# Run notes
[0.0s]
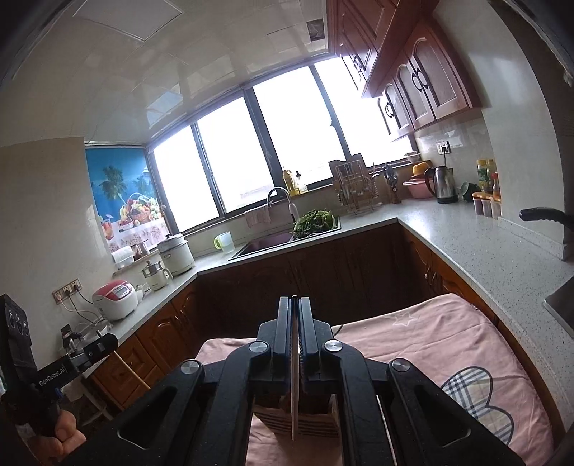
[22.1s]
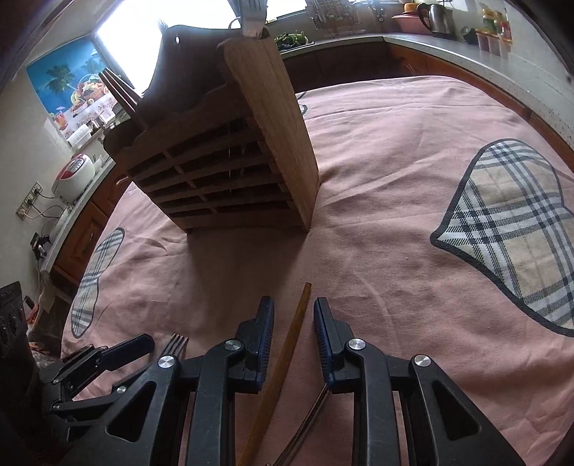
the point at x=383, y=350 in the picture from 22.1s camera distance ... 0.10 metres
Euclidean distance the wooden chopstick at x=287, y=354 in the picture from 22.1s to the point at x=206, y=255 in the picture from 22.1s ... 0.11 metres
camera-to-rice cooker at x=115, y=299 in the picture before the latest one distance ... 0.96 metres
